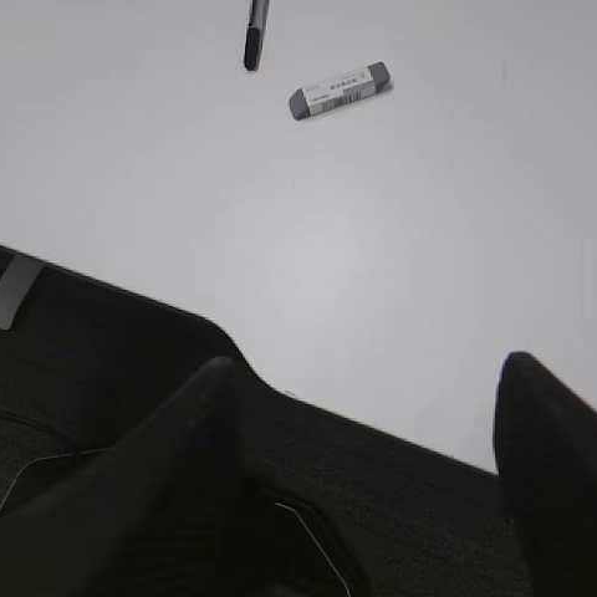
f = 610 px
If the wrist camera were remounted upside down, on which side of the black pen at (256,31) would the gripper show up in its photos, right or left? left
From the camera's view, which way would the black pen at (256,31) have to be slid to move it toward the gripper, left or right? right
